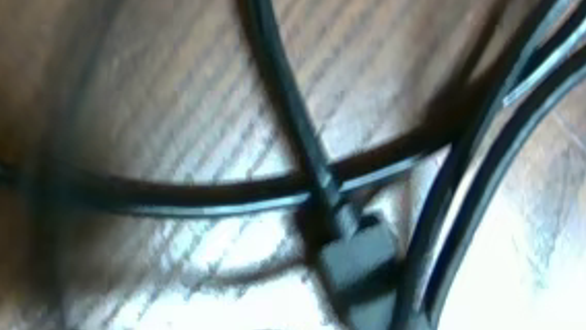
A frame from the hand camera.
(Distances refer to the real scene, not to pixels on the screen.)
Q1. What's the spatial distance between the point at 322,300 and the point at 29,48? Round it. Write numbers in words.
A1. Three inches

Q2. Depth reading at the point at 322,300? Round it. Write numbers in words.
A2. Six inches

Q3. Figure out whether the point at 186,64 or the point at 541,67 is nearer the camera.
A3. The point at 186,64

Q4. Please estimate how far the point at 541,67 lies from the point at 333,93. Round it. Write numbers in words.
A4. Two inches

